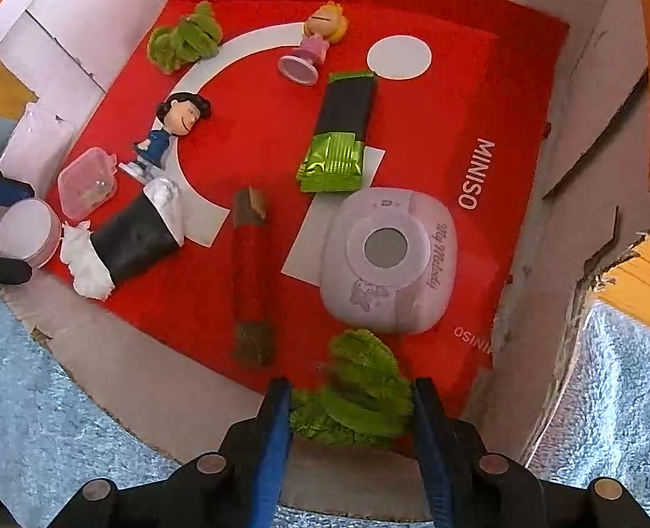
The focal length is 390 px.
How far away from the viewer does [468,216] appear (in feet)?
0.467

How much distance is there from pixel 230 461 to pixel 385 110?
0.475 ft

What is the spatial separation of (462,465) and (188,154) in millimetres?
171

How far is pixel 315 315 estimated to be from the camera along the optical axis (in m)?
0.147

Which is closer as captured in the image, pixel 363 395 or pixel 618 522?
pixel 618 522

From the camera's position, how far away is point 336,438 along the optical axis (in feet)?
0.342

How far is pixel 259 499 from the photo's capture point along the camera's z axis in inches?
2.71

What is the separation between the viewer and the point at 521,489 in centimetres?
6.0

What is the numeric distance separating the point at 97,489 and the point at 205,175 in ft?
0.460

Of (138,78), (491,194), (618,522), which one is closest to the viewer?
(618,522)

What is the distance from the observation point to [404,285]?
127 mm

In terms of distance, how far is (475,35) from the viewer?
0.164 meters

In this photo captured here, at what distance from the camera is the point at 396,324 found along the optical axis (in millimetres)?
129

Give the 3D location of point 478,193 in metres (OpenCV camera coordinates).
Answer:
(0.060, -0.029, 0.144)

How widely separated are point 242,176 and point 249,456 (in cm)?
12.1

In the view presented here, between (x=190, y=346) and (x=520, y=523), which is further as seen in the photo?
(x=190, y=346)

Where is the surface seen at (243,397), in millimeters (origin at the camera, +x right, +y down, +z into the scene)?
(-32, 50, 142)
